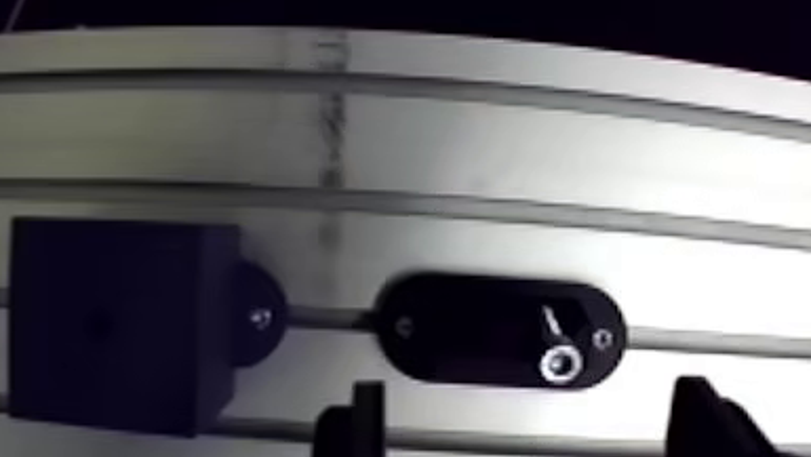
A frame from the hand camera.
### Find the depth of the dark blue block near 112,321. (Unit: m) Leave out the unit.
0.273

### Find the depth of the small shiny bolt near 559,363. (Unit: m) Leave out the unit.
0.298

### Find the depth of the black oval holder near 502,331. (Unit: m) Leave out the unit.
0.325

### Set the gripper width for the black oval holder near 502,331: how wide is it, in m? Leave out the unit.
0.045

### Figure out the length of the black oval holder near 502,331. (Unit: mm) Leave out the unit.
107

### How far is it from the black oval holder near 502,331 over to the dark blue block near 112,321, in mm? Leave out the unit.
152

